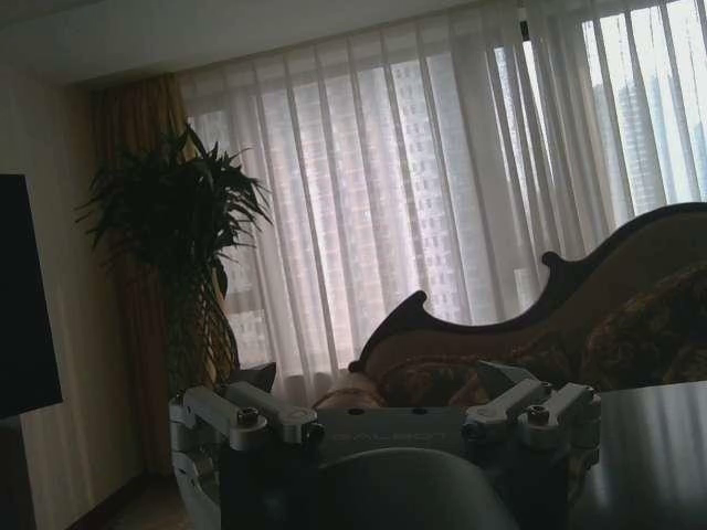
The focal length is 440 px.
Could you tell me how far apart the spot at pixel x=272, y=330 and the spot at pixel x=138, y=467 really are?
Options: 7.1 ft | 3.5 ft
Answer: 3.5 ft
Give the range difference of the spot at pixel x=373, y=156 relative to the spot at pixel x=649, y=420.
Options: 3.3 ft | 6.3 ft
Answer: 6.3 ft
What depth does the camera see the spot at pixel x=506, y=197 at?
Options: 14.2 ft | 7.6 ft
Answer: 7.6 ft
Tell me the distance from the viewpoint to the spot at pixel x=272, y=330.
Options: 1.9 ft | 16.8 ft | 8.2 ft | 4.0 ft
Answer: 8.2 ft
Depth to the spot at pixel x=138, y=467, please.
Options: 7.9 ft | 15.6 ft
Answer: 7.9 ft
